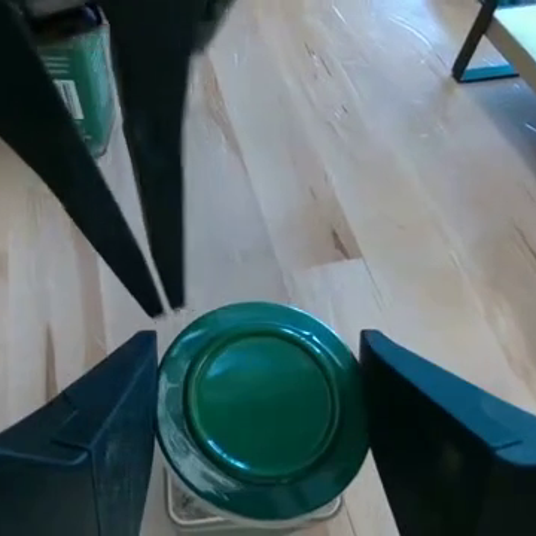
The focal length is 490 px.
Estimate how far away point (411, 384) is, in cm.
7.8
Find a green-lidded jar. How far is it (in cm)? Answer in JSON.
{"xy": [261, 416], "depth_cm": 9.0}
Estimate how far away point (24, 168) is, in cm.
25.6
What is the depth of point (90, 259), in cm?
22.9
